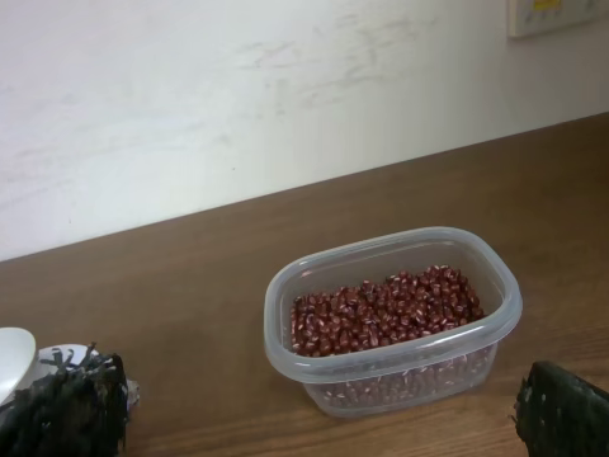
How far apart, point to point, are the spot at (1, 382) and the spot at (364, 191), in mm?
~432 mm

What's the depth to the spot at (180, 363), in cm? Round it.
~37 cm

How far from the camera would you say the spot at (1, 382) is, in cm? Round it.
~33 cm

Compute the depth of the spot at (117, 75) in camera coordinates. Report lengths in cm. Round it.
~55 cm

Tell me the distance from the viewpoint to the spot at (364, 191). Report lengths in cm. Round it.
~57 cm

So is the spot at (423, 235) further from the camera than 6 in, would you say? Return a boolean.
True

